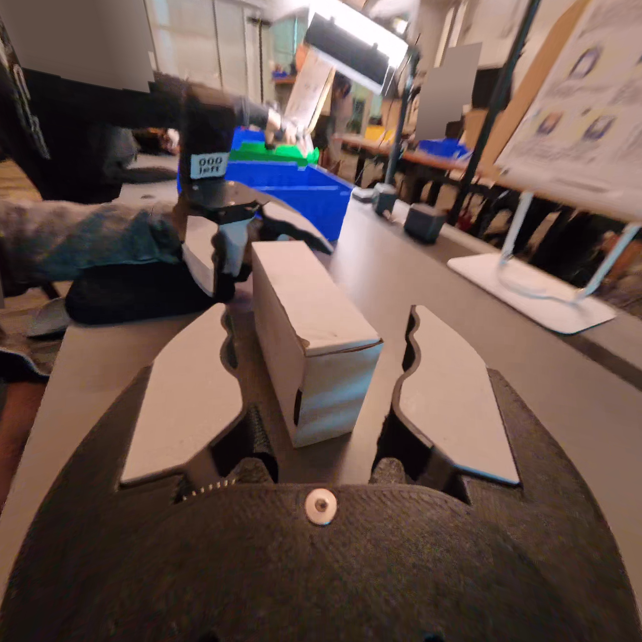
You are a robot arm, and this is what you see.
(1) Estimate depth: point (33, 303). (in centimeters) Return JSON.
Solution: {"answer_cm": 106.4}
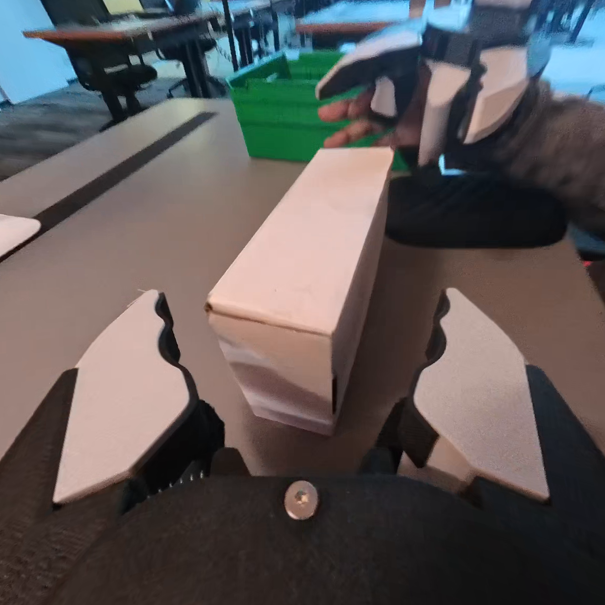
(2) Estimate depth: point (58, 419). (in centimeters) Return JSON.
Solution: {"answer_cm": 6.7}
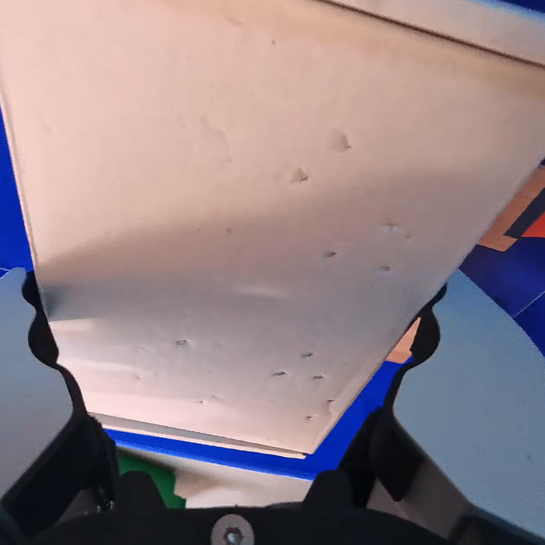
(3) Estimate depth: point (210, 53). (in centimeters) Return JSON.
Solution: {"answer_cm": 6.5}
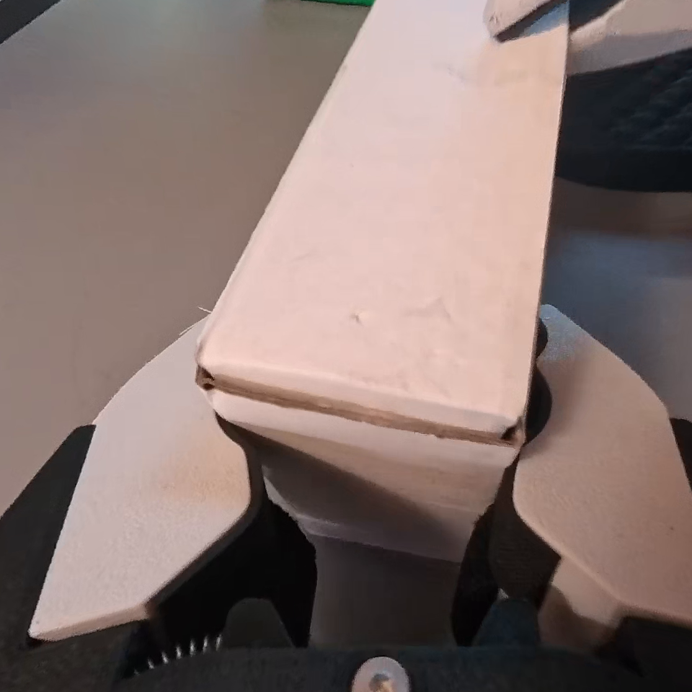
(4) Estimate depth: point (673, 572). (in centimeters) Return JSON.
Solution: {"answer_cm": 6.0}
